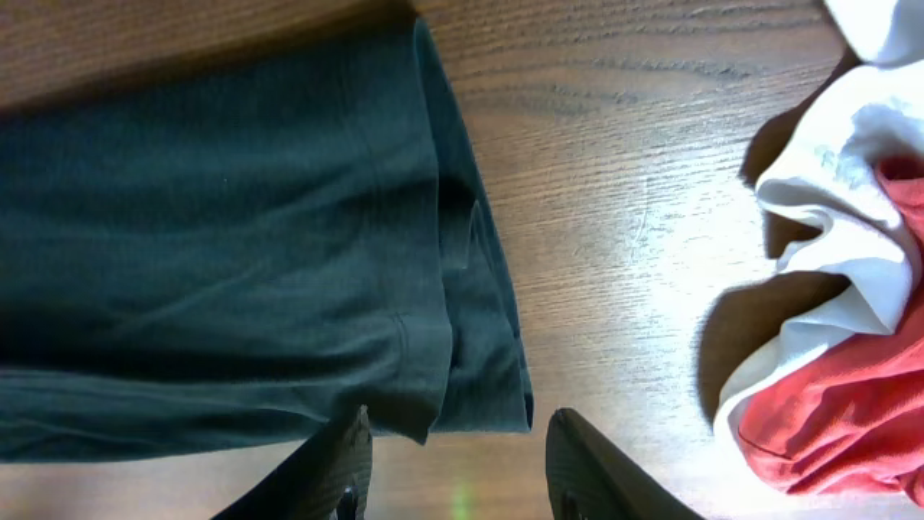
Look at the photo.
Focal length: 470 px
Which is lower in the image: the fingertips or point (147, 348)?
the fingertips
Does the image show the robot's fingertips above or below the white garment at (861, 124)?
below
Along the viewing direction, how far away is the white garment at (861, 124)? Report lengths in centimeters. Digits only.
14.9
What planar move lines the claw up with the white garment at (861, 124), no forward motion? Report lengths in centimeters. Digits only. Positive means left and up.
(-12.9, 4.8)
